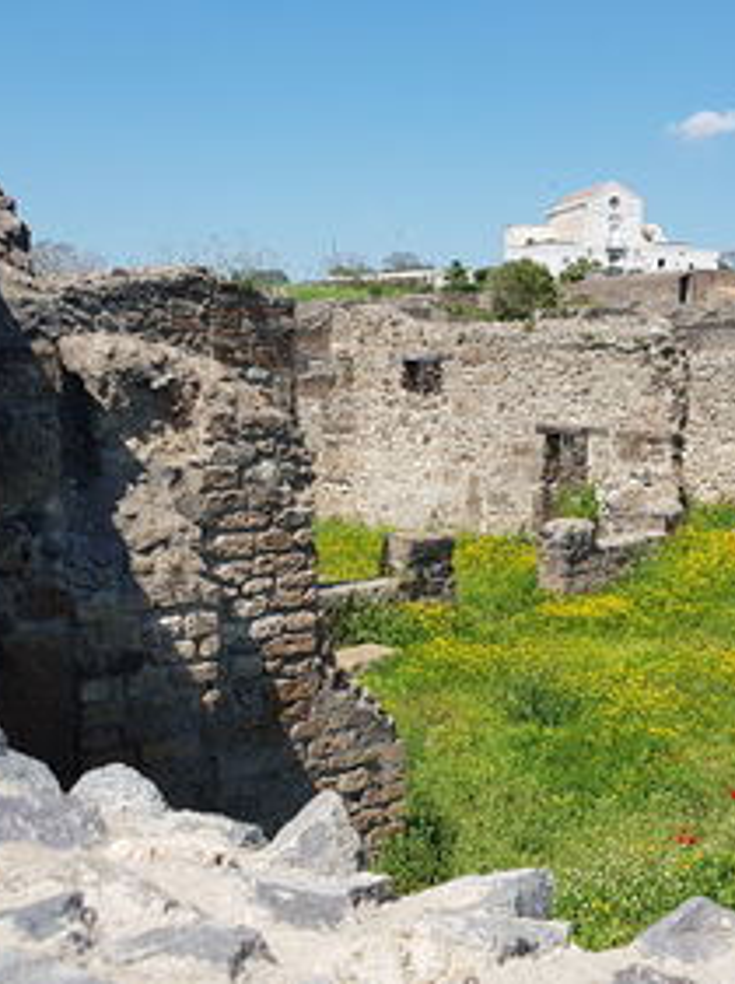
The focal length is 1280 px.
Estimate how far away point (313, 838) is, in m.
3.367
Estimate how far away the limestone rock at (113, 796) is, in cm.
355.7
